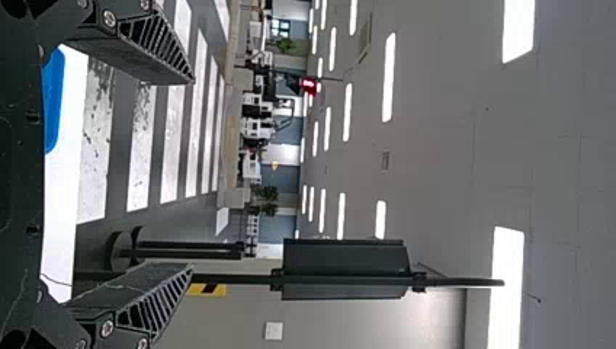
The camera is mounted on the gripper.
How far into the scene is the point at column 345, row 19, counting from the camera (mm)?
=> about 7382 mm
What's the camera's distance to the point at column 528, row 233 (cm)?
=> about 191.6 cm
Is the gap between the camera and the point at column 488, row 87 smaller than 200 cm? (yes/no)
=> no
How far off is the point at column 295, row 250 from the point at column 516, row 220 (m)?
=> about 1.455 m
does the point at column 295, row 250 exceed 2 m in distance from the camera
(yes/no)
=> no
